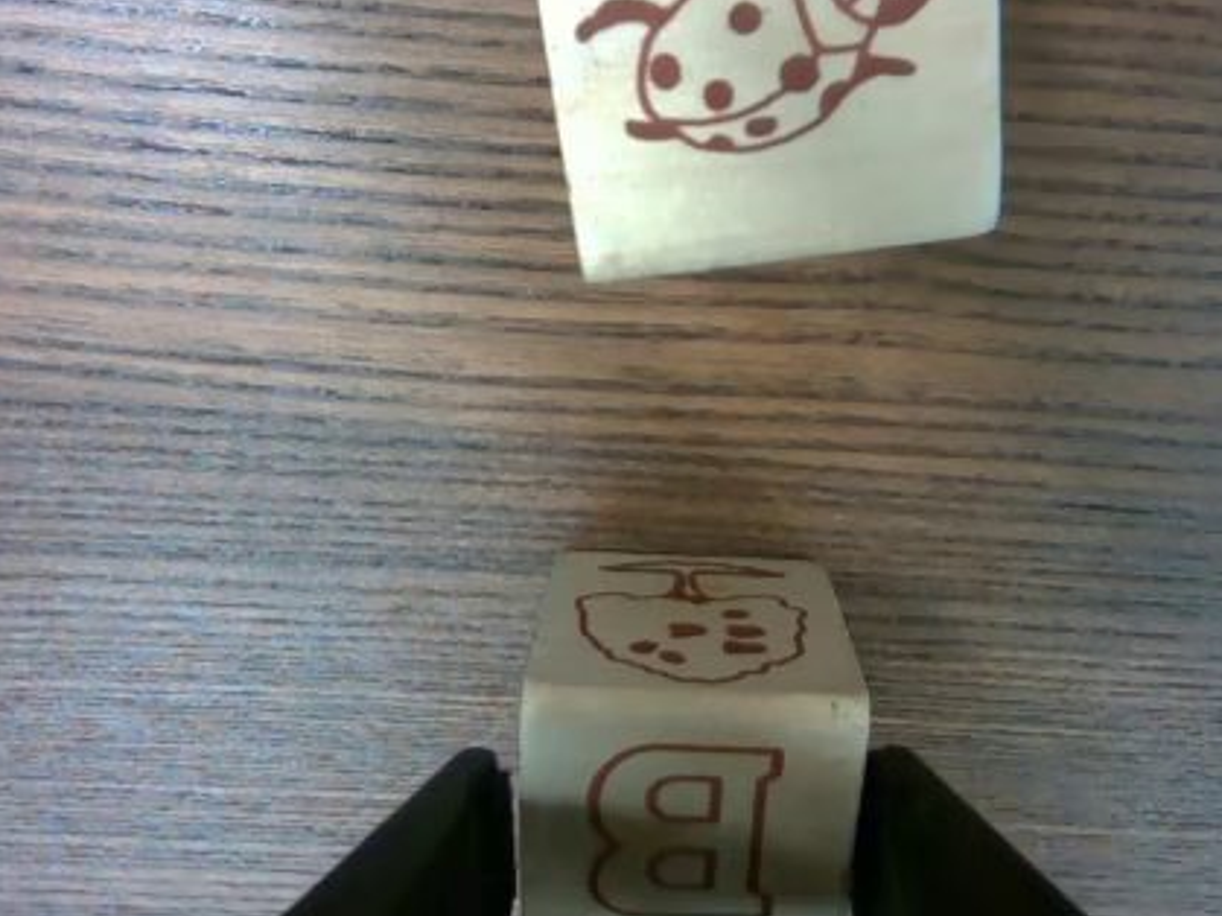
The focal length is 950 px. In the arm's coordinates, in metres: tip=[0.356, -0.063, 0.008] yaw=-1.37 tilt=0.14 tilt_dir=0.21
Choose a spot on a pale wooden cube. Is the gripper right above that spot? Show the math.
Pale wooden cube: pixel (692, 660)
Spot straight below the gripper: (683, 799)
Gap right in the picture ≈ 0.001 m
Gap up in the picture ≈ 0.018 m
Picture right, in the arm's axes = (cos(yaw), sin(yaw)) = (cos(-1.37), sin(-1.37)) = (0.199, -0.980)
Picture up, in the arm's axes = (-sin(yaw), cos(yaw)) = (0.980, 0.199)
Move = gap right · picture right + gap up · picture up = 0.001 · (0.199, -0.980) + 0.018 · (0.980, 0.199) = (0.018, 0.003) m
Goal = tip + move = (0.356, -0.063) + (0.018, 0.003) = (0.374, -0.060) m
Distance to move = √(0.018² + 0.003²) = 0.018 m
Lined up (within 0.02 m)? 0.018 < 0.02, so yes
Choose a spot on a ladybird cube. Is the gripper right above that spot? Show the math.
Ladybird cube: pixel (765, 97)
Spot straight below the gripper: (683, 799)
Gap right in the picture ≈ 0.005 m
Gap up in the picture ≈ 0.066 m
Picture right, in the arm's axes = (cos(yaw), sin(yaw)) = (cos(-1.37), sin(-1.37)) = (0.199, -0.980)
Picture up, in the arm's axes = (-sin(yaw), cos(yaw)) = (0.980, 0.199)
Move = gap right · picture right + gap up · picture up = 0.005 · (0.199, -0.980) + 0.066 · (0.980, 0.199) = (0.066, 0.008) m
Goal = tip + move = (0.356, -0.063) + (0.066, 0.008) = (0.422, -0.055) m
Distance to move = √(0.066² + 0.008²) = 0.066 m
Lined up (within 0.02 m)? 0.066 ≥ 0.02, so no
